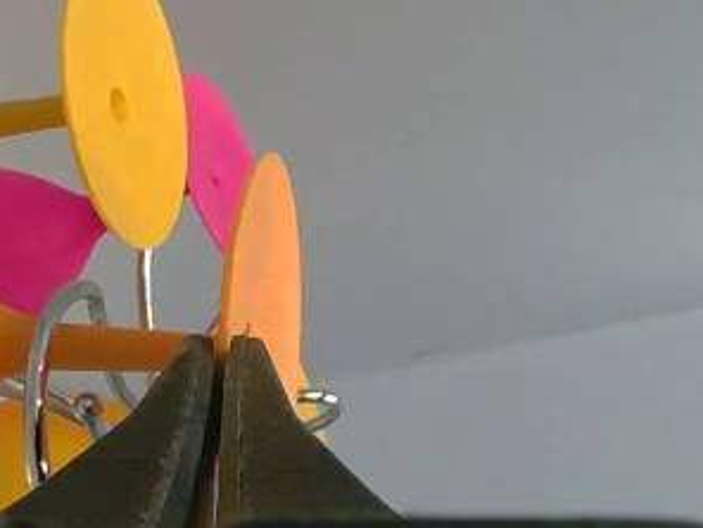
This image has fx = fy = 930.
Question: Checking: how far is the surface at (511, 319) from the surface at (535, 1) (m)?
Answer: 0.485 metres.

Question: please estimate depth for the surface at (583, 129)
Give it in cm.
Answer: 66.6 centimetres.

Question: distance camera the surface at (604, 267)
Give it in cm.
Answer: 88.2 centimetres.

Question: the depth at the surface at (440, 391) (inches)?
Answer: 40.6 inches.

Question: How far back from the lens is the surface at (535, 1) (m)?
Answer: 0.534 metres.

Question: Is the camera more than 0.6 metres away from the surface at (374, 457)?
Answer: Yep.

